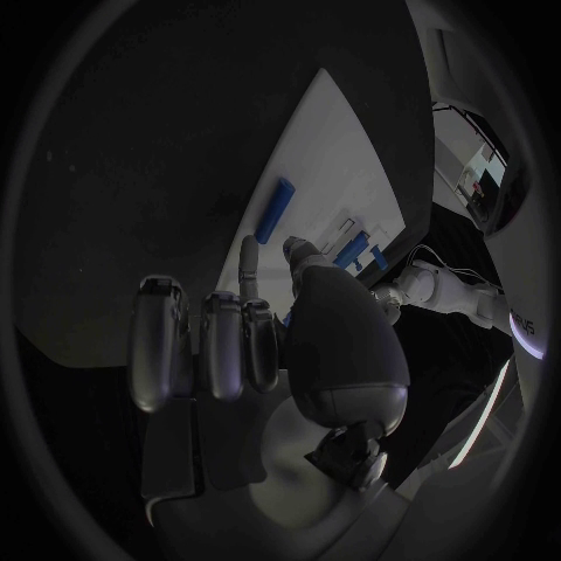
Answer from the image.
Which is farther away in this picture, the bar at (271, 210) or the surface at (392, 226)?
Answer:
the surface at (392, 226)
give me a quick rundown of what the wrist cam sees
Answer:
A dark robot hand reaches over a pale board lying on a dark surface, with several blue pieces on the board. A white robot arm is visible on the right, and the image is dim with a round fisheye border.
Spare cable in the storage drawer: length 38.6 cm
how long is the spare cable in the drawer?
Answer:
The spare cable is 38.6 cm long.
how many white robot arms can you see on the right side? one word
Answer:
One
What's the as-the-crow-flies distance from the bar at (271, 210) to the surface at (323, 185)? Report lengths in millimeters. A rough figure will do.
Answer:
approx. 59 mm
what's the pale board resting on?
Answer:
A dark, flat tabletop
